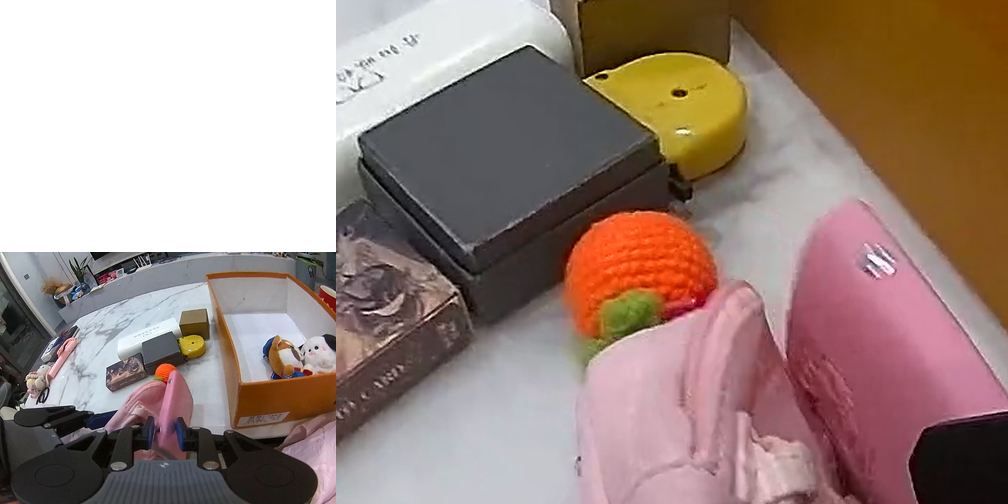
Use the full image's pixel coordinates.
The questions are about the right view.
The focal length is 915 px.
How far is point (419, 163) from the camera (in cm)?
26.3
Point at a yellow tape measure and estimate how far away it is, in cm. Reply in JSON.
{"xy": [677, 109], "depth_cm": 30.6}
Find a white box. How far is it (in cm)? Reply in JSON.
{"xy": [341, 115], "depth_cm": 27.7}
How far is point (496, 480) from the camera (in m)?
0.236
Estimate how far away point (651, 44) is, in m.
0.329
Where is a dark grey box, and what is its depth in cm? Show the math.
Location: (512, 176)
Endpoints: (412, 242), (614, 104)
Apparent size = sqrt((614 - 412)^2 + (242 - 104)^2) = 245 px
True size: about 7.6 cm
Depth = focal length * true size / apparent size = 915 * 7.6 / 245 = 28.4 cm
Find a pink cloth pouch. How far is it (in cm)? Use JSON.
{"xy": [671, 433], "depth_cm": 14.8}
